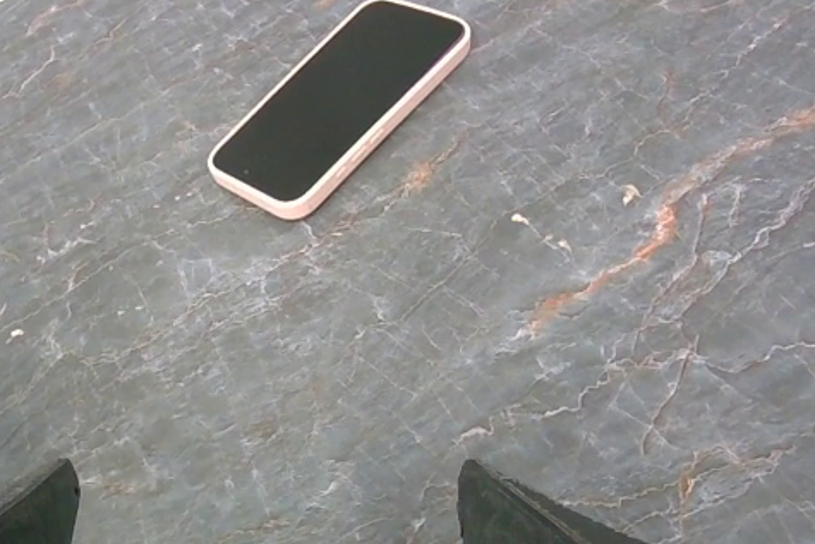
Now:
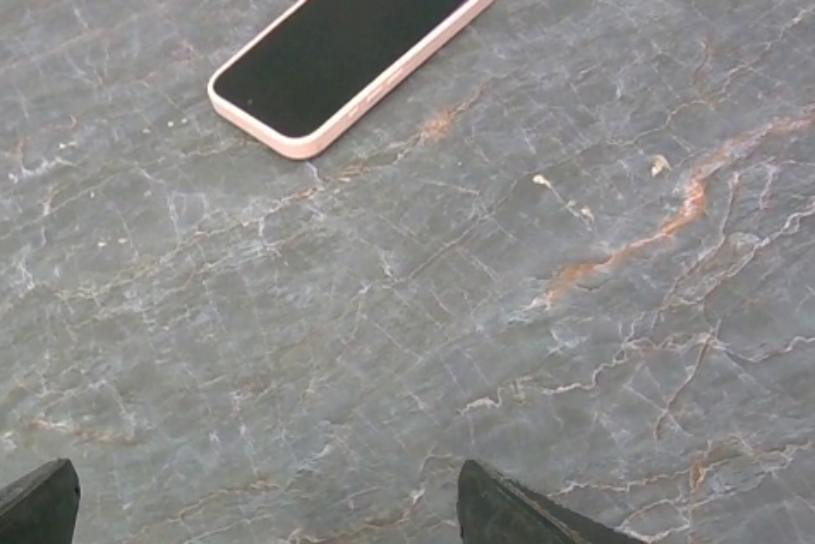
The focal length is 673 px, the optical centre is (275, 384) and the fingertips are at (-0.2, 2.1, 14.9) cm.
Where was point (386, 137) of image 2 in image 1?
[373, 192]
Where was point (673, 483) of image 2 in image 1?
[662, 495]
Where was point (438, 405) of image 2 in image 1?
[434, 437]
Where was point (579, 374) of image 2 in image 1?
[565, 398]
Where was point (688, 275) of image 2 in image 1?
[665, 295]
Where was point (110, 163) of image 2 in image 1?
[125, 239]
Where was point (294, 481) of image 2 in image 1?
[303, 518]
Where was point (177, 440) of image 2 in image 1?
[195, 487]
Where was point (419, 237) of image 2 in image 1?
[408, 282]
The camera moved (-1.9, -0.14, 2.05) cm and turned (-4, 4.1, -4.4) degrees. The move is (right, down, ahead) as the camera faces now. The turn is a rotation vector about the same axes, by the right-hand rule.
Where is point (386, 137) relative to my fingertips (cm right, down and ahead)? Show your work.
Same point in image 1: (373, 192)
Lens distortion: small
Corrected for the turn = (373, 192) rotated by (4, -4.1, 4.4) degrees = (342, 148)
Disparity in x = 342 - 386 = -44 px
Pixels from centre = 342 - 275 = 67 px
Depth = (focal length · move right - pixels from centre · move ahead) / disparity = (673 · (-1.9) - 67 · 2.05) / (-44) = (-1278.7 - 137.35) / (-44) = -1416.05 / (-44) = 32.2 cm
Right of the camera = (x - centre x) · depth / focal length = (386 - 275) · 32.2 / 673 = 5.3 cm
Down from the camera = (y - centre y) · depth / focal length = (137 - 384) · 32.2 / 673 = -11.8 cm
Offset = (right, down, depth) - fingertips = (5.3, -11.8, 32.2) - (-0.2, 2.1, 14.9) = (5.5, -13.9, 17.3) cm
Would closing now pinch that exact spot? no
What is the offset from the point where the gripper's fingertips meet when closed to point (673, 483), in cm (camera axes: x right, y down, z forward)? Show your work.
Same point in image 1: (662, 495)
Lens distortion: small
Corrected for the turn = (662, 495) rotated by (4, -4.1, 4.4) degrees = (590, 470)
Disparity in x = 590 - 673 = -83 px
Pixels from centre = 590 - 275 = 315 px
Depth = (focal length · move right - pixels from centre · move ahead) / disparity = (673 · (-1.9) - 315 · 2.05) / (-83) = (-1278.7 - 645.75) / (-83) = -1924.45 / (-83) = 23.2 cm
Right of the camera ≈ 13.9 cm
Down from the camera ≈ 3.5 cm
Offset = (right, down, depth) - fingertips = (13.9, 3.5, 23.2) - (-0.2, 2.1, 14.9) = (14.1, 1.4, 8.3) cm
Would closing now pinch that exact spot? no
